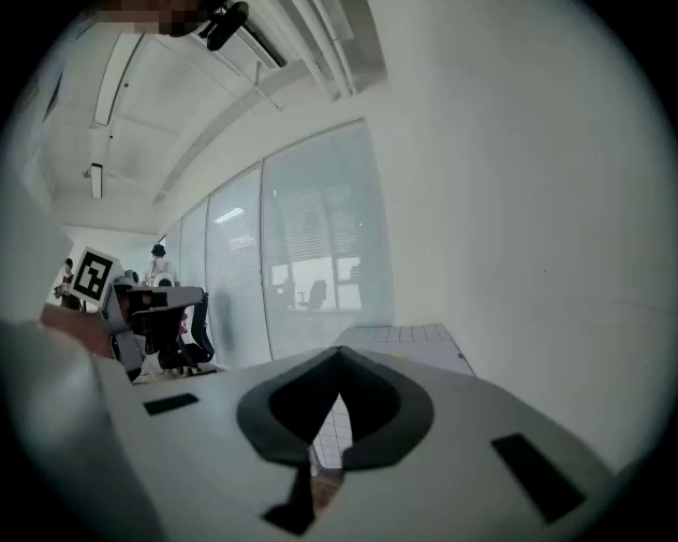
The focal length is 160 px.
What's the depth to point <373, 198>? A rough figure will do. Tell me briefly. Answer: The camera is separated from point <373, 198> by 102 cm.
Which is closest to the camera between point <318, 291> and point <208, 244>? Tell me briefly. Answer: Of point <318, 291> and point <208, 244>, the camera is closer to point <318, 291>.
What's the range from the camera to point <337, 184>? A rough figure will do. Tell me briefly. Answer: Point <337, 184> lies at roughly 111 cm from the camera.
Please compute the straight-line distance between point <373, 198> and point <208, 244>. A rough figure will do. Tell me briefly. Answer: Measured in 3D, the distance from point <373, 198> to point <208, 244> is 205 cm.
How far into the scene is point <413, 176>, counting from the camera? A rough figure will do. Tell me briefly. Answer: In this image, the depth of point <413, 176> is roughly 91 cm.
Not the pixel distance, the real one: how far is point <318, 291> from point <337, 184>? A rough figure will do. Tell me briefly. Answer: From point <318, 291> to point <337, 184> it is 81 cm.
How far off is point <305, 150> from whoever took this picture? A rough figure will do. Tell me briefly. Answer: The distance from the camera to point <305, 150> is 122 cm.
